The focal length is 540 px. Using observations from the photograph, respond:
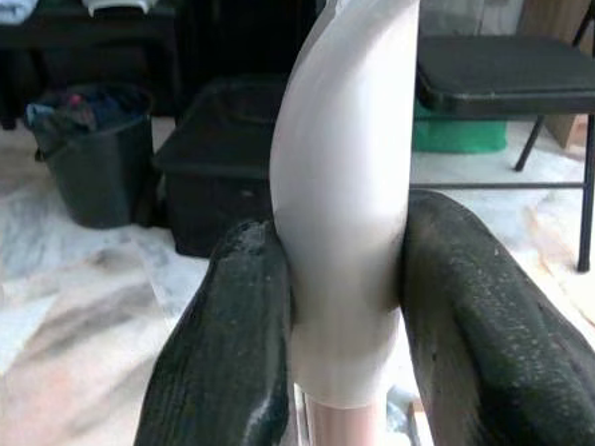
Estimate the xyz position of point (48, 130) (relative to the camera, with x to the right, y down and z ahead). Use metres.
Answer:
(-0.517, -0.194, 1.113)

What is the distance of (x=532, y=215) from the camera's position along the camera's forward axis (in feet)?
4.232

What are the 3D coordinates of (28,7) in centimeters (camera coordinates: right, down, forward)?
(-57.1, -45.8, 113.9)

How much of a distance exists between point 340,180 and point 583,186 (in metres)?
1.209

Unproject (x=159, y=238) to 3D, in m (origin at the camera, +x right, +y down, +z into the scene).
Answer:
(-0.313, 0.034, 1.220)

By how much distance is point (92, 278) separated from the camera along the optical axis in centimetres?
111.5

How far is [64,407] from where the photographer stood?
87.8cm

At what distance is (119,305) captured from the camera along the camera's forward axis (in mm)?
1057

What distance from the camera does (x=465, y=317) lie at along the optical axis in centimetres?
6.3

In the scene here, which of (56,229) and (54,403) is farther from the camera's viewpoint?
(56,229)

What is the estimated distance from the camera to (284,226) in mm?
85

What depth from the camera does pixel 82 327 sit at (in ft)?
3.313

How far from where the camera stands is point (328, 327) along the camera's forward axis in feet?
0.310

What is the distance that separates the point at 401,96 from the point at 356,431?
2.94 inches

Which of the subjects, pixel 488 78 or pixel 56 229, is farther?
pixel 56 229

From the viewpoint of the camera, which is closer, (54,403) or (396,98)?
(396,98)

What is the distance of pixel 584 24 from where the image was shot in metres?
1.177

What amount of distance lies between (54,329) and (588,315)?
101.5 cm

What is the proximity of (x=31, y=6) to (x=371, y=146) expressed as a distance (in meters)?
1.301

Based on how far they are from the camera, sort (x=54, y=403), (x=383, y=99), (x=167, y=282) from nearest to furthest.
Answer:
(x=383, y=99), (x=54, y=403), (x=167, y=282)

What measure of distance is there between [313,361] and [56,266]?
116.6 cm

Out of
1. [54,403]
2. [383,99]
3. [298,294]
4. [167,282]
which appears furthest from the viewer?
[167,282]

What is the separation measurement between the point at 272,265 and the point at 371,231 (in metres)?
0.017
